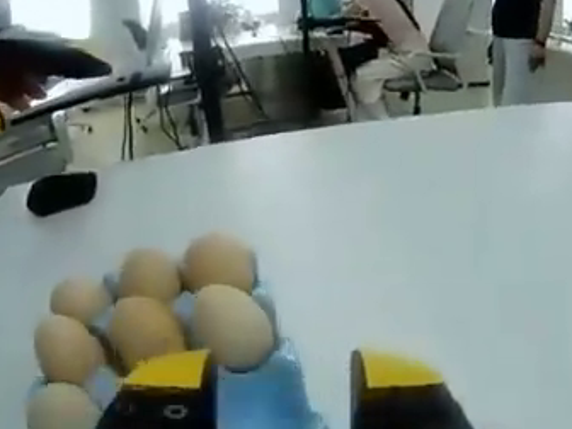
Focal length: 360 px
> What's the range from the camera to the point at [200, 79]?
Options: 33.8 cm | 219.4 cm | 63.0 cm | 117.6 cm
63.0 cm
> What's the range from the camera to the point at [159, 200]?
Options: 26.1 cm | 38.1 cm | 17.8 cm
38.1 cm
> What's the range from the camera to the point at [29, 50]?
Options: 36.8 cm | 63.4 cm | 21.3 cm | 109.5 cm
21.3 cm
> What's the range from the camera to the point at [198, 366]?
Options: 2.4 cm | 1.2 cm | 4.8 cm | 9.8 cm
9.8 cm
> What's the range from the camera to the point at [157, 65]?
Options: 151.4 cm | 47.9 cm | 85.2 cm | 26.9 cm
47.9 cm
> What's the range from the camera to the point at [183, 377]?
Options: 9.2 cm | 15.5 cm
9.2 cm
